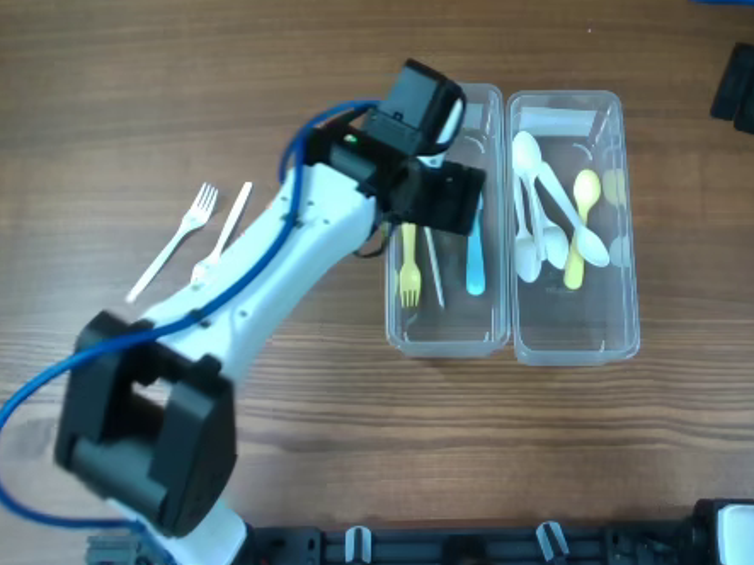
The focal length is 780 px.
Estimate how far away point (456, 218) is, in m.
0.751
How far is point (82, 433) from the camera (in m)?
0.449
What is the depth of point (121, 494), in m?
0.456
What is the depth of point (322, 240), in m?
0.520
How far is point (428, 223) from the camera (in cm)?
73.6
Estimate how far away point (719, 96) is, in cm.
69.4
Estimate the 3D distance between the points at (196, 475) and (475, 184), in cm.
41.0
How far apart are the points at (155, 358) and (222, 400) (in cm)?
5.4
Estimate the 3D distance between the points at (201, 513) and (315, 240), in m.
0.185
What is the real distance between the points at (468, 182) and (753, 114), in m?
0.260
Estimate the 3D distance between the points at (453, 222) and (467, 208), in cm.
1.9
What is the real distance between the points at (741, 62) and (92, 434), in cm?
58.2
